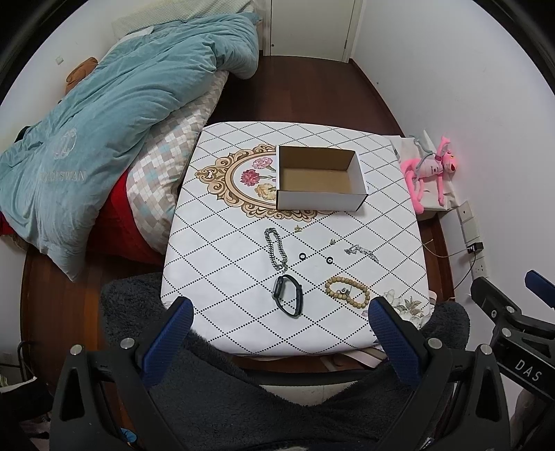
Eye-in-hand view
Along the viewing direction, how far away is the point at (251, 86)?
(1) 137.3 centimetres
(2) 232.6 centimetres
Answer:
1
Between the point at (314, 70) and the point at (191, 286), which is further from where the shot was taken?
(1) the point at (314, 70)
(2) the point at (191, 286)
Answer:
1
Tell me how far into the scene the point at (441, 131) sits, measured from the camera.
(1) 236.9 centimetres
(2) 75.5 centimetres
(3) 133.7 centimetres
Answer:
2
